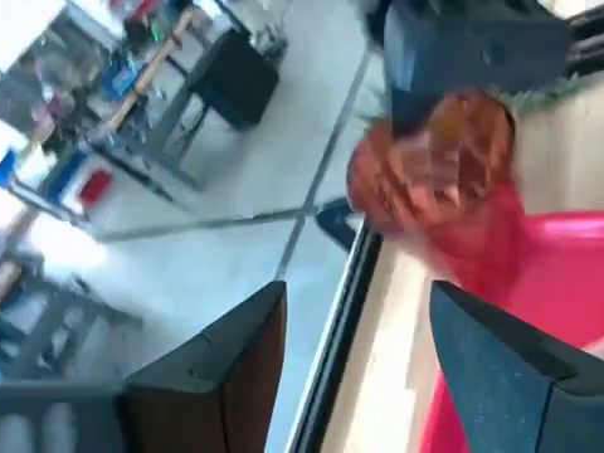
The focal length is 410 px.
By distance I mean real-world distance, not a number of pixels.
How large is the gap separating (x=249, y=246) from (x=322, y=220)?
1958mm

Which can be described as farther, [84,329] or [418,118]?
[84,329]

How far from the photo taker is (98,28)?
11.491 feet

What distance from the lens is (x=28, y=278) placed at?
260.9 cm

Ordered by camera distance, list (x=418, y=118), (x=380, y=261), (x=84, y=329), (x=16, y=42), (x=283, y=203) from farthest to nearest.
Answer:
(x=16, y=42) → (x=84, y=329) → (x=283, y=203) → (x=380, y=261) → (x=418, y=118)

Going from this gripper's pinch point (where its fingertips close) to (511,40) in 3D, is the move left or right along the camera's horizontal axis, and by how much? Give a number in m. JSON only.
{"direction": "right", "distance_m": 0.052}

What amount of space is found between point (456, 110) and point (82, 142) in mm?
3730

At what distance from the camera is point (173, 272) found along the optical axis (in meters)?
2.972

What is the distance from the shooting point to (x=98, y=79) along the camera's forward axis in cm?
322.8

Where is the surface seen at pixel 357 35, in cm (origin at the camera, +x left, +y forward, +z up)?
(-40.3, 288.8, 135.9)

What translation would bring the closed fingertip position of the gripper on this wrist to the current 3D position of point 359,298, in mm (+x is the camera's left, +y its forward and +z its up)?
(-44, 319, -57)

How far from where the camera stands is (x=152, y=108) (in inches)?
128.92

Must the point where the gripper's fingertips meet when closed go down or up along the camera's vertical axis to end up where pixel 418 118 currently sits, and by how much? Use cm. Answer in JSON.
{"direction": "up", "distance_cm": 8.2}

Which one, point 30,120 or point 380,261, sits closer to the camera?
point 380,261

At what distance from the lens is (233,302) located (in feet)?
7.380

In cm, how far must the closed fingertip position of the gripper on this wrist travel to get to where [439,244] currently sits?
15.6

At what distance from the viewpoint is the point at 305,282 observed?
1.916 meters

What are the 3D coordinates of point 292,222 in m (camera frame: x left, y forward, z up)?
(0.047, 2.240, 0.023)

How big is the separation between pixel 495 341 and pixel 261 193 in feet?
8.644

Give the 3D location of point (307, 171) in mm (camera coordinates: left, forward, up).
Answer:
(-37, 2402, 320)

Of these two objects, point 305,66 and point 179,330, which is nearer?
point 179,330

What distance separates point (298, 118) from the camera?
2.847 meters

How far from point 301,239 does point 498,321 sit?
6.662 feet

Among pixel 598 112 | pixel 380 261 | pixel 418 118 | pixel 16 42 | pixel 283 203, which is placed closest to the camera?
pixel 418 118

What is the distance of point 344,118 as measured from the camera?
241.8 centimetres

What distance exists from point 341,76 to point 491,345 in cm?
286.4

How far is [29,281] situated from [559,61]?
10.125ft
